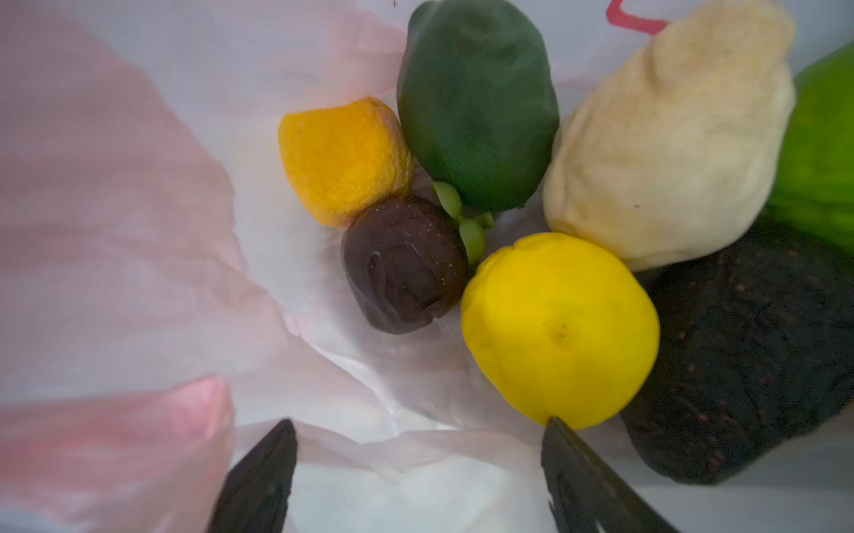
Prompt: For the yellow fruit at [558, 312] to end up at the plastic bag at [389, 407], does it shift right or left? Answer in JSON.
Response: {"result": "left"}

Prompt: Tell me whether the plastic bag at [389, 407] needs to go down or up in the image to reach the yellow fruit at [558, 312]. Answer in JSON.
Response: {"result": "up"}

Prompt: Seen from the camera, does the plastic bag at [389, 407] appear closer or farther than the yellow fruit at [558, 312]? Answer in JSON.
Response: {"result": "farther"}

